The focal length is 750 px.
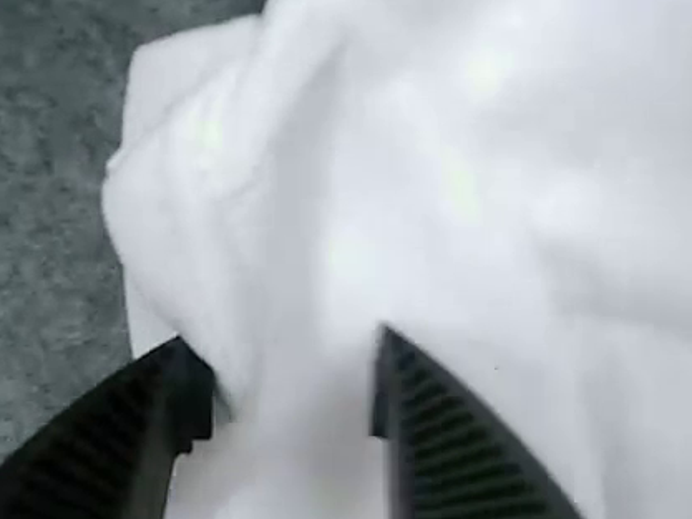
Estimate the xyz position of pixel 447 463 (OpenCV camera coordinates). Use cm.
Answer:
(1.3, 2.7, 10.1)

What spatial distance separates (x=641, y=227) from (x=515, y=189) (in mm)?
21

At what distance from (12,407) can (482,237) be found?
0.096 metres

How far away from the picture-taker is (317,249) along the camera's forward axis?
0.125 meters

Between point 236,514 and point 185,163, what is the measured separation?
0.070 metres

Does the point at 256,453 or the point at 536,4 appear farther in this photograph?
the point at 256,453

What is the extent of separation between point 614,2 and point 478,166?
3.0cm

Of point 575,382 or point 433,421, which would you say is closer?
point 433,421

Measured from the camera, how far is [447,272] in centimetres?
12.8

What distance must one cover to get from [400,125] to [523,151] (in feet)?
0.064

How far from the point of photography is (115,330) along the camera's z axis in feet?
0.455

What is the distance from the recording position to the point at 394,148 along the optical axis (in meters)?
0.120

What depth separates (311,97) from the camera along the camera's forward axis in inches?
4.50

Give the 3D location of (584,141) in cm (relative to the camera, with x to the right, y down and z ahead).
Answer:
(3.7, -1.8, 12.1)

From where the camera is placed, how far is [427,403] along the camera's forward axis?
0.113 metres

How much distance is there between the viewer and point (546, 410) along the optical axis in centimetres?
13.8

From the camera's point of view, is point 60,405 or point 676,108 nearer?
point 676,108

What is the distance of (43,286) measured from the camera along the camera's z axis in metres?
0.134

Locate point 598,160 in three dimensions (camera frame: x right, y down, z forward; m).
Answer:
(0.039, -0.016, 0.122)

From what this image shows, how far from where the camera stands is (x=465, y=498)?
9.5 centimetres

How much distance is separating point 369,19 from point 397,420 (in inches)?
2.30
